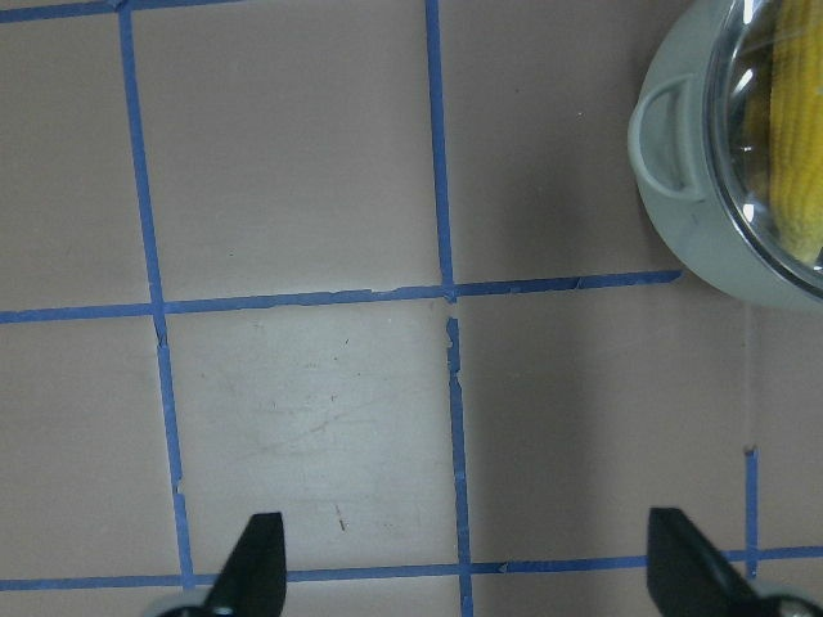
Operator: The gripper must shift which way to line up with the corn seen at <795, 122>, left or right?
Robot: Right
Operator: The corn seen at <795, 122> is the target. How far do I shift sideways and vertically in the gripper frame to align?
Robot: Right by 22.5 centimeters / up by 15.1 centimeters
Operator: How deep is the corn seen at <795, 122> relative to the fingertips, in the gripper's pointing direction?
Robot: 23.4 centimeters
